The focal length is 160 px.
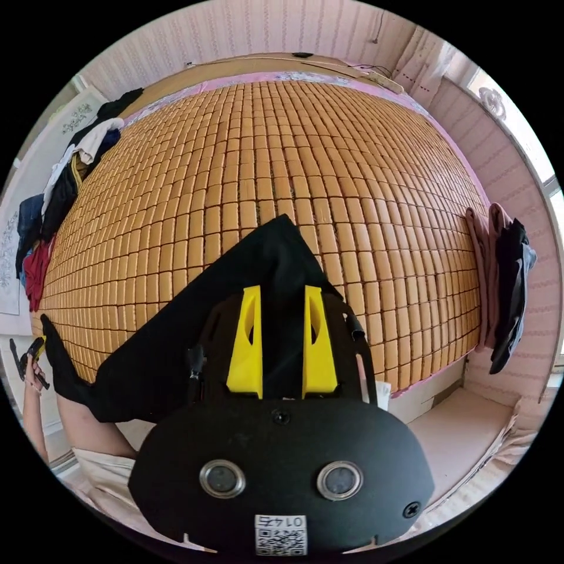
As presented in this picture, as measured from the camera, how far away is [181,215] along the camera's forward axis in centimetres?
18.9

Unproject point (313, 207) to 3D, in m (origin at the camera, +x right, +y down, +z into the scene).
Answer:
(0.042, -0.100, 0.189)

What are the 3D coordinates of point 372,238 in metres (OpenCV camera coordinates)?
(0.117, -0.062, 0.185)

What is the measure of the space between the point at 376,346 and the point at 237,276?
18.1 centimetres

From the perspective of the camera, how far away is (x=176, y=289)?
0.17 m

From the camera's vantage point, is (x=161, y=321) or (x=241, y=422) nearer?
(x=241, y=422)

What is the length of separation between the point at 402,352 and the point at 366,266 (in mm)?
123

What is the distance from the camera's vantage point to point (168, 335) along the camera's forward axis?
6.34 inches

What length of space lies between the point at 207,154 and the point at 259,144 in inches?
3.44

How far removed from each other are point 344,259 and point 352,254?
1.3 cm

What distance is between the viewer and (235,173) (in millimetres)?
195

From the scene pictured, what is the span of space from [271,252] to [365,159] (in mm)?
234

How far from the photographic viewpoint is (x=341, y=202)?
0.623 feet

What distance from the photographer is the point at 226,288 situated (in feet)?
0.56

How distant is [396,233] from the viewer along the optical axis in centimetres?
18.7

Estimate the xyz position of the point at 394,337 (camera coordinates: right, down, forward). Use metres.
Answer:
(0.143, 0.063, 0.171)

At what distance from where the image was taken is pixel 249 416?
0.04 m

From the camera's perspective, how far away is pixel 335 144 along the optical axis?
0.21 m

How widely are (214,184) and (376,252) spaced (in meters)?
0.23

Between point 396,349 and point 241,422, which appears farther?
point 396,349

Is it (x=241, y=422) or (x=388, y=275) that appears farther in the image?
(x=388, y=275)
